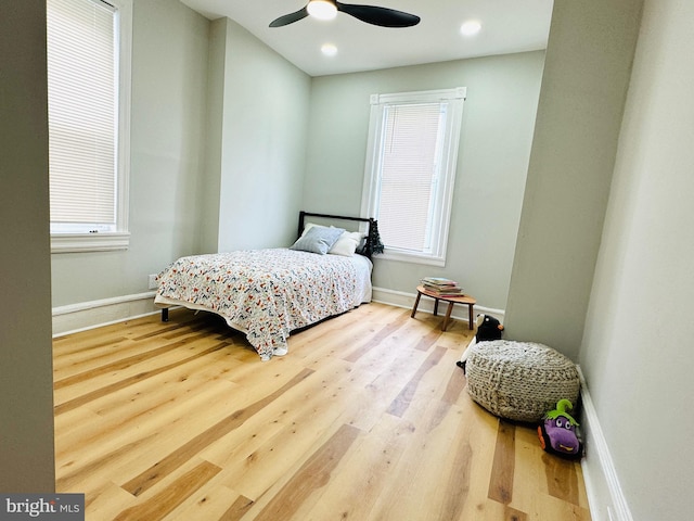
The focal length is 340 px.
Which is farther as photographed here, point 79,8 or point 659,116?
point 79,8

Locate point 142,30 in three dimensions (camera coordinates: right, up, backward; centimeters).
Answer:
(-167, 187, -280)

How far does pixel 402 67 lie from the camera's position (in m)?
3.97

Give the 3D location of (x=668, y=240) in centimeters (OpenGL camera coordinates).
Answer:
(104, 6, -111)

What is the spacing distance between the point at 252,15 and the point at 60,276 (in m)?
2.75

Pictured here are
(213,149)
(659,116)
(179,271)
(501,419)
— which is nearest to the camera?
(659,116)

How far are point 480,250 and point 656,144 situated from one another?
94.7 inches

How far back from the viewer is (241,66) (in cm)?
348

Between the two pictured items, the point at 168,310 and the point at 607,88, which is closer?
the point at 607,88

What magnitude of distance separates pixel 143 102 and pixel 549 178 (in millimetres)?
3165

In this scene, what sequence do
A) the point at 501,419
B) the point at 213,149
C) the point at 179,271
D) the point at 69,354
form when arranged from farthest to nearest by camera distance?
the point at 213,149 → the point at 179,271 → the point at 69,354 → the point at 501,419

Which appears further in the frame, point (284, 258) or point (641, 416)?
point (284, 258)

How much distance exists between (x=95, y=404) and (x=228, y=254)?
1.74m

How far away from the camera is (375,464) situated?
58.2 inches

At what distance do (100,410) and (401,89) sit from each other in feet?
13.2

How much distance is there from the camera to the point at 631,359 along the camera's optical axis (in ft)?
4.08

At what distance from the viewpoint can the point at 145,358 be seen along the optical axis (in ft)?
7.52

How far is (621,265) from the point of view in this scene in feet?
5.08

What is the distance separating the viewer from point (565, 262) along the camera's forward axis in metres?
2.11

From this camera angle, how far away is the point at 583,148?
6.64ft

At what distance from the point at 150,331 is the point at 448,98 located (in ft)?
12.2

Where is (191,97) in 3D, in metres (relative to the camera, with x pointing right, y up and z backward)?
(-1.49, 1.56, -3.28)

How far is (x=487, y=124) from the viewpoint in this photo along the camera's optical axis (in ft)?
11.8
